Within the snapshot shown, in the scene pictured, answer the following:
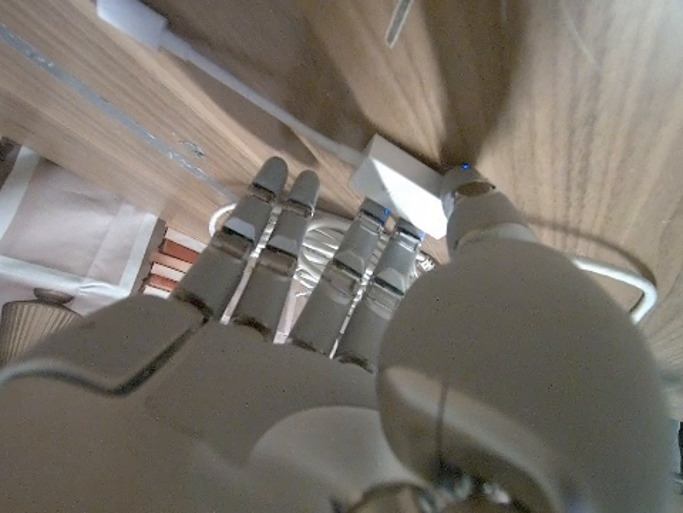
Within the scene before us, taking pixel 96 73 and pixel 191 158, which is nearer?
pixel 96 73

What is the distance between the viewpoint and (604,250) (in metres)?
0.164

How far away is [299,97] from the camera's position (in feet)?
0.429

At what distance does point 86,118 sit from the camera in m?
0.216

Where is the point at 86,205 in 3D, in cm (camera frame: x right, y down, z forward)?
(-32.8, -6.0, 38.8)

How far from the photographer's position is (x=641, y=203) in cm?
12.7

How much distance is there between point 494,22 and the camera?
8.4cm

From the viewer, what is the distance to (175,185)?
0.959ft

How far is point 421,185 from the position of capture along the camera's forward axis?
0.130 m

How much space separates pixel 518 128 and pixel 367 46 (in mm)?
57

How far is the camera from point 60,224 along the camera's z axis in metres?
0.368

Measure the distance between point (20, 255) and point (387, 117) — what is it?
0.447m

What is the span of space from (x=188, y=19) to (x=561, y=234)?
7.21 inches

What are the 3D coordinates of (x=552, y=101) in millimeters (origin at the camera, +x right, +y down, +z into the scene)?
(62, -42, 100)

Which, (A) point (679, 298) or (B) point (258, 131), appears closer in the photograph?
(B) point (258, 131)

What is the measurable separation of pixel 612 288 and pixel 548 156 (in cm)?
13.4

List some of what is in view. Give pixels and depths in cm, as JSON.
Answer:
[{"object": "converter", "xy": [400, 188], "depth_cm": 13.3}]

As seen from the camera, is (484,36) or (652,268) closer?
(484,36)
